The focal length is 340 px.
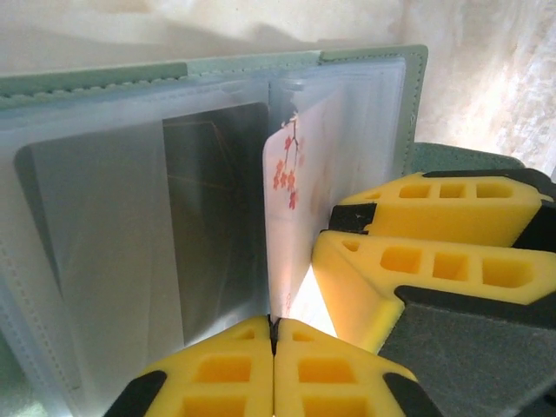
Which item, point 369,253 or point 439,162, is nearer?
point 369,253

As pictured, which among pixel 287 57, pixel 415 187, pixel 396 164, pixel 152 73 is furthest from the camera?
pixel 396 164

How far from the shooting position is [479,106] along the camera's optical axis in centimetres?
20.5

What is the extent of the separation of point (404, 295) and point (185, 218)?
0.06 metres

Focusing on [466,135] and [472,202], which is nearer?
[472,202]

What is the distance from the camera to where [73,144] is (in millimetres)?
67

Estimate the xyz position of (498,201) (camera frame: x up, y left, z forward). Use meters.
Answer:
(0.003, -0.069, 0.103)

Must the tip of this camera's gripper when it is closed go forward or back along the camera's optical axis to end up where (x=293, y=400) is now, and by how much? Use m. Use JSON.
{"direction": "back", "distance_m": 0.039}

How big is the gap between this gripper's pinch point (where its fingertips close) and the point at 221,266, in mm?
25

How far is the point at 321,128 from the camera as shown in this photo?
0.319ft

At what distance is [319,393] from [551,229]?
8.8 cm

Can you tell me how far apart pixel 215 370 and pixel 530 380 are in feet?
0.22

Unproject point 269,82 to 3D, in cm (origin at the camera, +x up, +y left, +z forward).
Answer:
(3.4, 0.1, 8.9)

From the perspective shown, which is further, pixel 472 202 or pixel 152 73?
pixel 472 202

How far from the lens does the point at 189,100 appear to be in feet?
0.26

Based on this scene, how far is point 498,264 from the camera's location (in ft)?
0.27

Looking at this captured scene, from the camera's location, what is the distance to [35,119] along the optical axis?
0.06 metres

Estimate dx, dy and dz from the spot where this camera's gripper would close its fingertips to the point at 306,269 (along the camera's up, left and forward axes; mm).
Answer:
(15, -10, 19)

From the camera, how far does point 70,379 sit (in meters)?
0.08

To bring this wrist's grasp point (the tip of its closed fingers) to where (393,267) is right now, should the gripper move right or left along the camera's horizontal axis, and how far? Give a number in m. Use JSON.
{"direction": "right", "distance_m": 0.034}

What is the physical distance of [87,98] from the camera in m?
0.07

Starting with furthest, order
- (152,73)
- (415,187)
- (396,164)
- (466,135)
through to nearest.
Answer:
(466,135) > (396,164) > (415,187) > (152,73)

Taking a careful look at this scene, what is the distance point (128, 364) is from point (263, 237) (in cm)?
5.1

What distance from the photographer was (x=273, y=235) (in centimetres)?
8.4

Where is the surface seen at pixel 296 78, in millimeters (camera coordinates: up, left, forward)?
(35, -6, 91)

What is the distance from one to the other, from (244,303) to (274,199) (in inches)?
1.88

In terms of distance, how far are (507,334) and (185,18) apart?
9.3cm
